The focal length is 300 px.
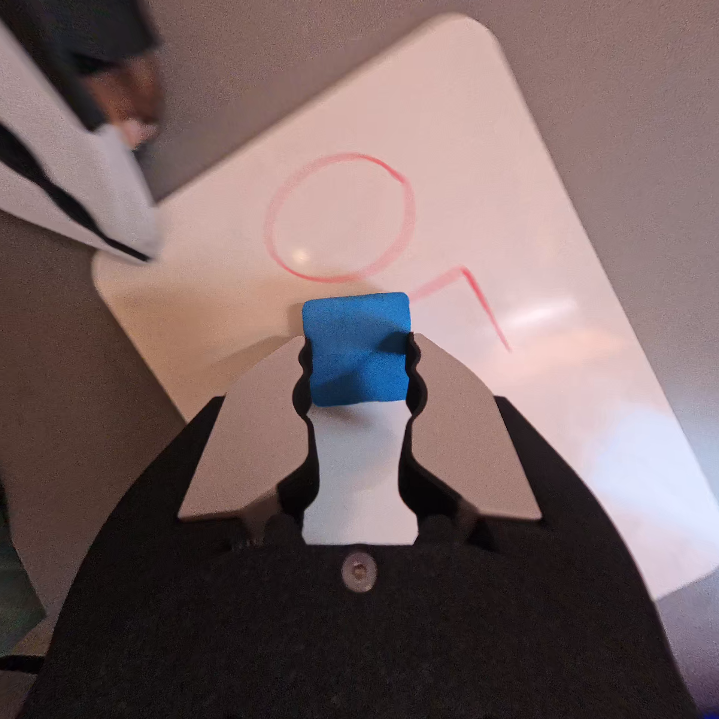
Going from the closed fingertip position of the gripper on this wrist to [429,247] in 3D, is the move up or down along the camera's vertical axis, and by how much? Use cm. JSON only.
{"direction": "up", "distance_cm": 4.9}

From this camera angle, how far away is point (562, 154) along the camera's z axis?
0.486 feet

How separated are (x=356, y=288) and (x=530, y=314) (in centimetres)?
9.1

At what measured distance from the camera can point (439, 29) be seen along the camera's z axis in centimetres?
14.2

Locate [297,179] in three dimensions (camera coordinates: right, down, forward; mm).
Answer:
(-31, -90, 150)

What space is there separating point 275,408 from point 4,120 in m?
0.127

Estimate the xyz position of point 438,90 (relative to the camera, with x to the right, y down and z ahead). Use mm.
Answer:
(38, -130, 145)

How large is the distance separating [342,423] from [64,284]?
163mm

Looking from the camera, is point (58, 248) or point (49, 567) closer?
point (58, 248)

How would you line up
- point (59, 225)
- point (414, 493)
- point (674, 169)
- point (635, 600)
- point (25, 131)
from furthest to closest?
point (674, 169)
point (59, 225)
point (25, 131)
point (414, 493)
point (635, 600)

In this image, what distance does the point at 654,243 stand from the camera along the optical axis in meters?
0.153

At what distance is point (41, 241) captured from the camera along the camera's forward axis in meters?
0.155

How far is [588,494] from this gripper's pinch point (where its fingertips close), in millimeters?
101

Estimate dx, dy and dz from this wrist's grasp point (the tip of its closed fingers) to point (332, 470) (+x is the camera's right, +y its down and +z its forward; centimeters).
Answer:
(-1.5, 7.0, 2.4)

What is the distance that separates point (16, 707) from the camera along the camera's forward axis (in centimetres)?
27.1

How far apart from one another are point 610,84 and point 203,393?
10.01 inches

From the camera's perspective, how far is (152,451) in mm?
168

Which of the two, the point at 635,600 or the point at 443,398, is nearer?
the point at 635,600

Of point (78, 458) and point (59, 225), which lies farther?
point (78, 458)

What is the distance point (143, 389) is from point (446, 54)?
8.96 inches

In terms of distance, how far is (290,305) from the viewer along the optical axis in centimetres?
15.8

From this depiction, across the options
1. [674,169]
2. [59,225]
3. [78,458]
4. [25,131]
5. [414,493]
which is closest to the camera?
[414,493]

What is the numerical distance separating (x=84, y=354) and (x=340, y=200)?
15.9 centimetres

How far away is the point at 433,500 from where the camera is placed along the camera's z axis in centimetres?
6.9

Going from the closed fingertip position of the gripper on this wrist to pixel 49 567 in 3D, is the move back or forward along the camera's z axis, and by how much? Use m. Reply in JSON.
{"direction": "forward", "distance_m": 0.033}

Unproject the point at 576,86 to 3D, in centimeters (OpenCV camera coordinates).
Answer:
(10.4, -13.1, 14.5)

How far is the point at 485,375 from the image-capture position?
0.528 ft
